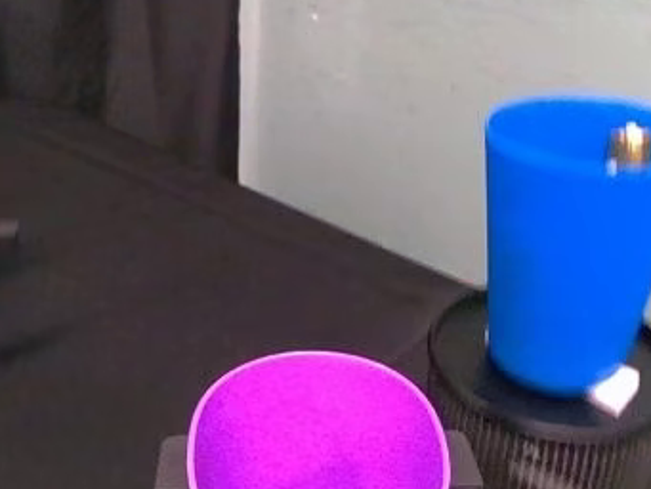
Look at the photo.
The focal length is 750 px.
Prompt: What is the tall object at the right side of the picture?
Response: A blue cup

Prompt: At what distance from the camera does the spot at x=63, y=29 appear?
Response: 83.5 cm

Prompt: Distance of the blue cup at x=592, y=243 from the lens?
Response: 21.4 cm

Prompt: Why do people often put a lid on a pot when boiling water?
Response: A lid keeps the heat in, so the water boils faster.

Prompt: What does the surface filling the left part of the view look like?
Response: It is a dark, nearly black surface that looks plain and mostly empty.

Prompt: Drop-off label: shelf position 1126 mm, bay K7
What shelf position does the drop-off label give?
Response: The label gives a shelf position of 1126 mm.

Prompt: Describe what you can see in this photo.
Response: A blue cup stands on a round black ribbed object at the right, with a small white item beside its base. A bright magenta cup-like object is at the bottom, between dark gripper parts. Behind them are a dark surface, a pale grey panel and dark fabric.

